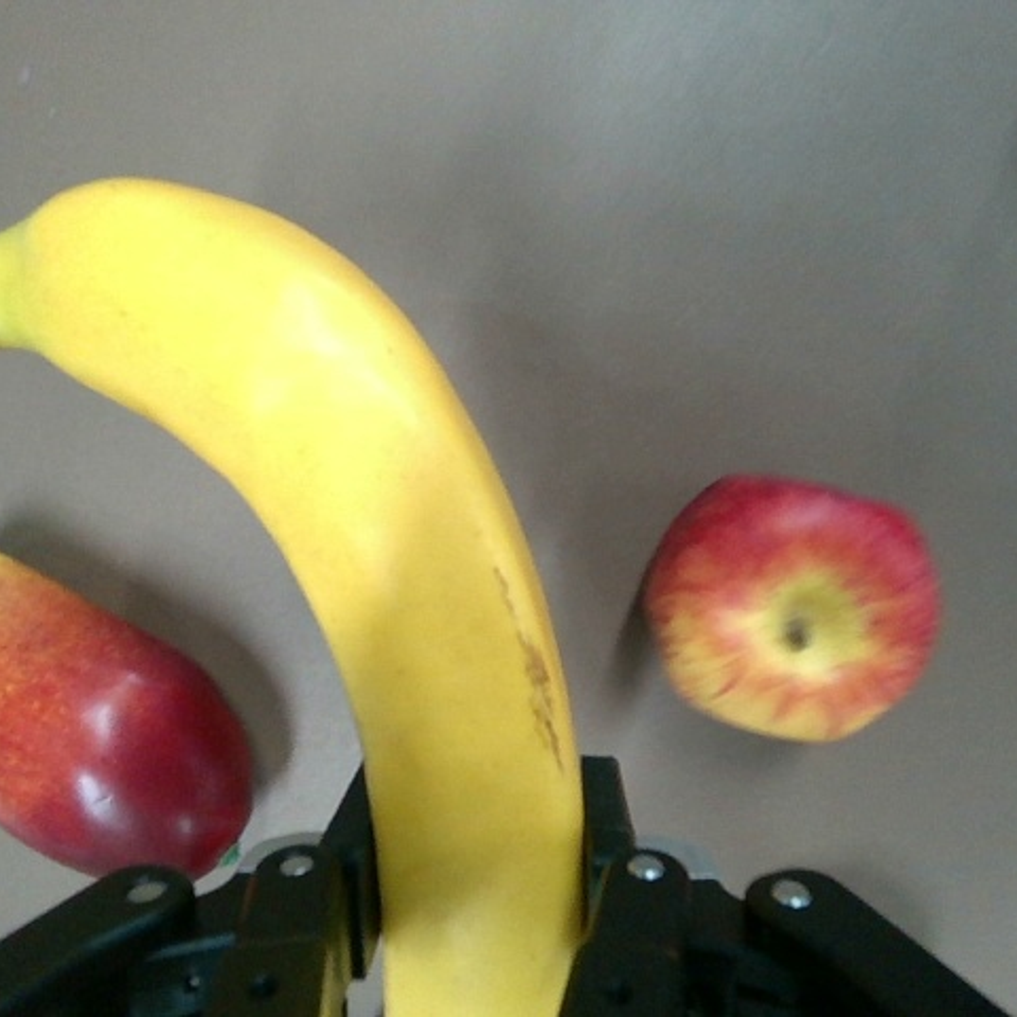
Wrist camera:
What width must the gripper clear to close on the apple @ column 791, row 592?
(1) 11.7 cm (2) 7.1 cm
2

